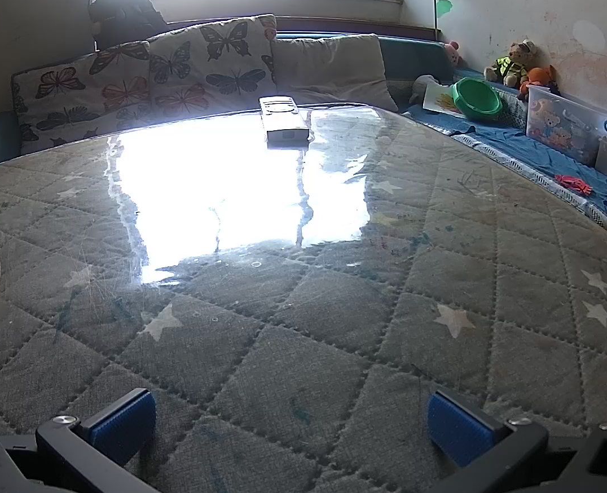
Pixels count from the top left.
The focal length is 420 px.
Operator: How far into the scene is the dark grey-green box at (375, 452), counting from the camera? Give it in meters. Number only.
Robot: no dark grey-green box in this image
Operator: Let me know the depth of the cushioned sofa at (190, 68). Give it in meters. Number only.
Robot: 1.612
